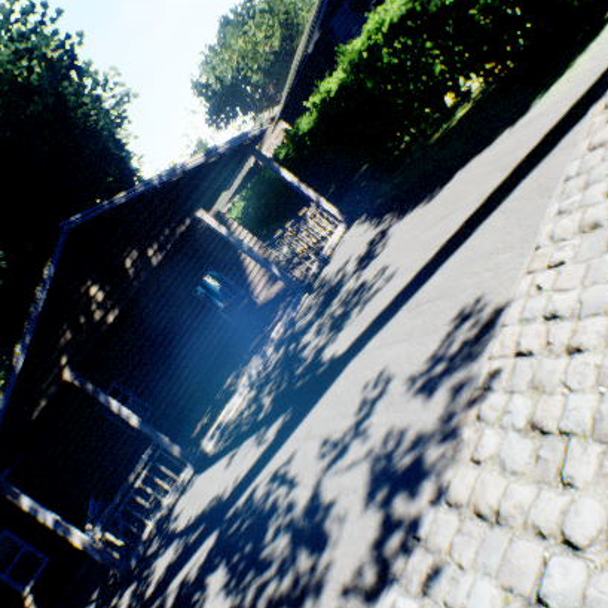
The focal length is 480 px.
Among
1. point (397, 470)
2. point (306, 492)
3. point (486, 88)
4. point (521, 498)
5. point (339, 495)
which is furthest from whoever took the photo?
point (486, 88)

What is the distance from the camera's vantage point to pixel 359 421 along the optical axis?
6.34 metres

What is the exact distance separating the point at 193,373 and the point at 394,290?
397 inches

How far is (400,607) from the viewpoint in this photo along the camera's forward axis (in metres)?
4.04

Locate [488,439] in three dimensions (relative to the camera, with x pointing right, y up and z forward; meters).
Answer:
(1.48, -1.08, 4.34)

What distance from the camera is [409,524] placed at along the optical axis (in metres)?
4.52

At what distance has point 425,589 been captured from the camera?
3938mm

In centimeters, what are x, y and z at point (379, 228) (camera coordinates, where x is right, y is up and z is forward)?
(164, 178, 1096)

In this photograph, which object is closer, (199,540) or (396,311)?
(396,311)

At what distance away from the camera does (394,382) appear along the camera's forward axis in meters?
6.20

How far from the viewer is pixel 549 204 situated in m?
5.77

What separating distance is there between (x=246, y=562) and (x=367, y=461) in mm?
2330

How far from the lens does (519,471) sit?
3.87 metres

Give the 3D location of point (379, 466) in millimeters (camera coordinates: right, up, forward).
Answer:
(748, -1663, 5397)

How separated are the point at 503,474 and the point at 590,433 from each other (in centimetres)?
72

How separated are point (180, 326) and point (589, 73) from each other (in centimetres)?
1307

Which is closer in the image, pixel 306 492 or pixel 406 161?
pixel 306 492

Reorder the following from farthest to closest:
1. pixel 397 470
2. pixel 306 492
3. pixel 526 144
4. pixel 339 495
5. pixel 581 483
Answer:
1. pixel 526 144
2. pixel 306 492
3. pixel 339 495
4. pixel 397 470
5. pixel 581 483

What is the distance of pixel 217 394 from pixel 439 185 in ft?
27.0

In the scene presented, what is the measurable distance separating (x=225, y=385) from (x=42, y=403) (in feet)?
16.4

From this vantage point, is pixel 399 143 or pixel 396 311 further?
pixel 399 143

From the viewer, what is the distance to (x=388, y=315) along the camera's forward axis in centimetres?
758

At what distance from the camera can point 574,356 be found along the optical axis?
410cm
